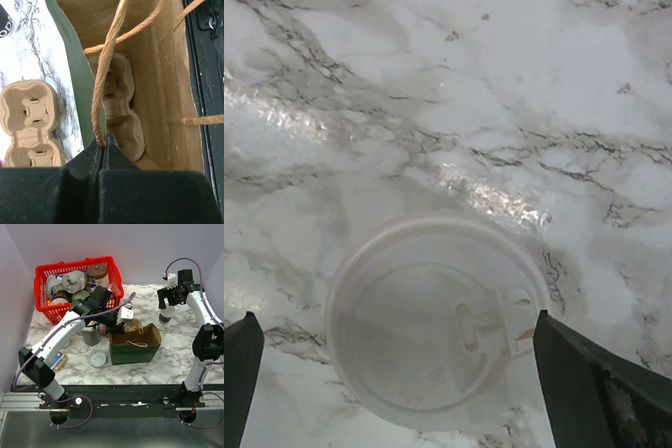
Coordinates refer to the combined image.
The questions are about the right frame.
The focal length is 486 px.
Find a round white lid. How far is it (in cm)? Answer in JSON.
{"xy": [432, 325], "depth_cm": 18.1}
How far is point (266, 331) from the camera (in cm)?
30.4
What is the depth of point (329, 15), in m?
0.268
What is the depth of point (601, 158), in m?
0.284
